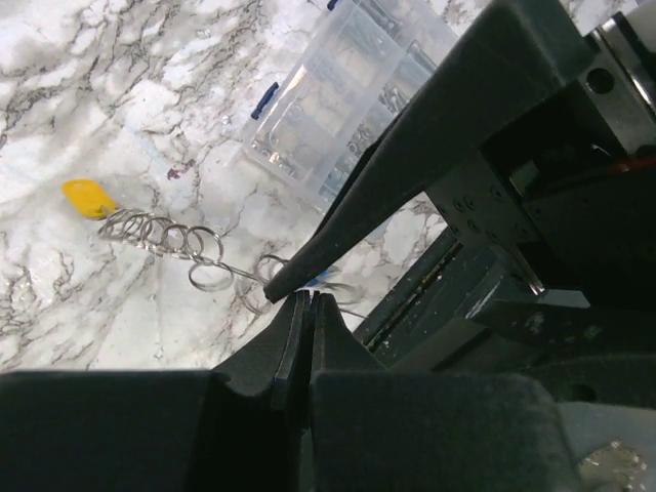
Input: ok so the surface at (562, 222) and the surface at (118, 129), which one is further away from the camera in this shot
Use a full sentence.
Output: Of the surface at (562, 222) and the surface at (118, 129), the one sitting further away is the surface at (118, 129).
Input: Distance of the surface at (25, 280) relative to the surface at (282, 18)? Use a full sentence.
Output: As the crow flies, the surface at (282, 18) to the surface at (25, 280) is 28.7 cm.
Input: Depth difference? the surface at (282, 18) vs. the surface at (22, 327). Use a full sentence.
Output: How much farther the surface at (282, 18) is than the surface at (22, 327) from the camera: 6.2 cm.
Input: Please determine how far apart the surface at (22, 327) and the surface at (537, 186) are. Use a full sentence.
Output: In the real scene, the surface at (22, 327) and the surface at (537, 186) are separated by 33.1 cm, point to point.
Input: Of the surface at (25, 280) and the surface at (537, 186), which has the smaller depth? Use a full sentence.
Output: Of the two, the surface at (25, 280) and the surface at (537, 186), the one nearest the camera is the surface at (537, 186).
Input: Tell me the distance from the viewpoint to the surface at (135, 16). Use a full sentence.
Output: In this image, the depth of the surface at (135, 16) is roughly 29.9 cm.
